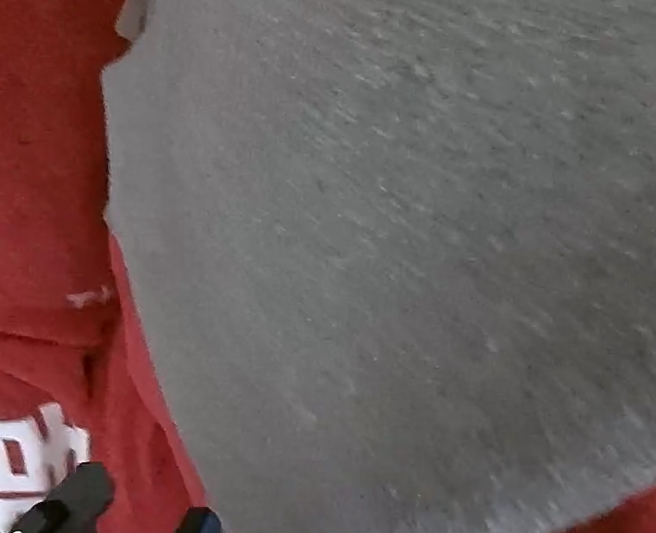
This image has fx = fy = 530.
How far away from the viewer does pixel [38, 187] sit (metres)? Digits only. 0.278
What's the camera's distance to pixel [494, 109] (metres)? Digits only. 0.089
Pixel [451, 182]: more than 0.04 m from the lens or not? yep
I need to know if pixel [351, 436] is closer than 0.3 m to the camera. yep
